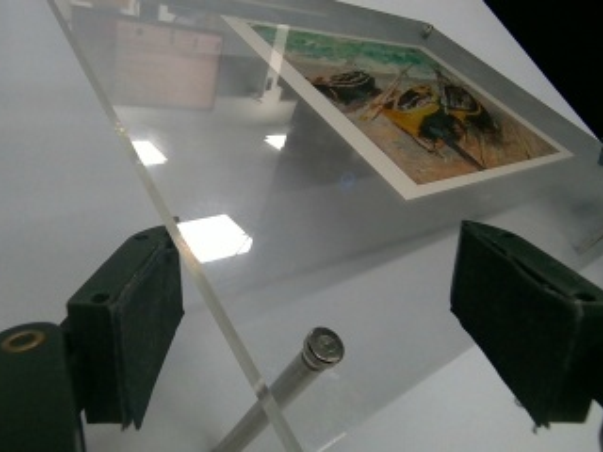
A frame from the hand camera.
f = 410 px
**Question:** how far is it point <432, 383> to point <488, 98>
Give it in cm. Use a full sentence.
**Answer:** The distance from point <432, 383> to point <488, 98> is 18.3 centimeters.

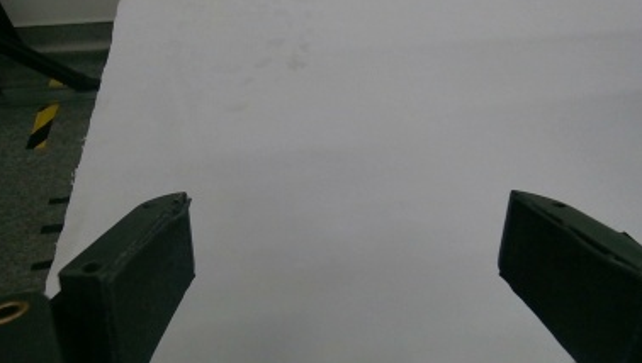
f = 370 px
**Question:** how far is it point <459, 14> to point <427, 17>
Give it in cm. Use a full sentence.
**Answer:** The distance from point <459, 14> to point <427, 17> is 2.8 centimeters.

